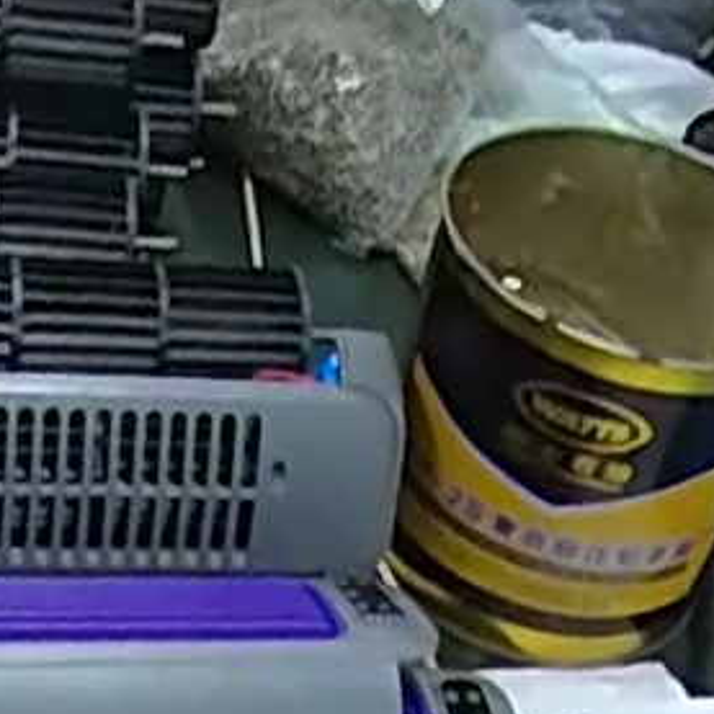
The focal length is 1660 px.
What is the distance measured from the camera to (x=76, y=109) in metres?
0.536

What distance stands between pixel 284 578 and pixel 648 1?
42.9cm

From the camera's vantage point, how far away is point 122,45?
539mm

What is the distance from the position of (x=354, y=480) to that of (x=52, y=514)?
87mm

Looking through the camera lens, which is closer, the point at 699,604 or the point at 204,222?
the point at 699,604

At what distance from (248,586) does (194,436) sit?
47 millimetres

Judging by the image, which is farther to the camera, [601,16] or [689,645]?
[601,16]

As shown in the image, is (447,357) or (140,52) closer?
(447,357)

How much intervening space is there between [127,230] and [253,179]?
153mm

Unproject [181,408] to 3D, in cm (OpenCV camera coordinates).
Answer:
(-4.9, 1.4, 45.9)

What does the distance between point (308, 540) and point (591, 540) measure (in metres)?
0.081

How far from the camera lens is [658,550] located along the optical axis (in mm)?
494

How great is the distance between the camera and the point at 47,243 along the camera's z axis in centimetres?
50.0

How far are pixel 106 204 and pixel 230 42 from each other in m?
0.157

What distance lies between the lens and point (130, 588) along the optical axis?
0.466 m

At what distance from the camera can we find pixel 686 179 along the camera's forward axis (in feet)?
1.771

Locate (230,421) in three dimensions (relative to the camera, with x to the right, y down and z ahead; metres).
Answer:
(-0.035, 0.018, 0.463)

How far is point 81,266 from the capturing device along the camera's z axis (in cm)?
49.7

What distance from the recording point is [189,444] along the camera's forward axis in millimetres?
461

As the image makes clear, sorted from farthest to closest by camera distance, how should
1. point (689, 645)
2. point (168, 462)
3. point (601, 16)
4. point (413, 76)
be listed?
point (601, 16)
point (413, 76)
point (689, 645)
point (168, 462)

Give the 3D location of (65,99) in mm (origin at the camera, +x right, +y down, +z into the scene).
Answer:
(-94, -83, 537)

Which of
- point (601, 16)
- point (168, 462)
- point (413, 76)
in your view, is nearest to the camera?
point (168, 462)

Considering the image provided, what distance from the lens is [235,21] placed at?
653 millimetres
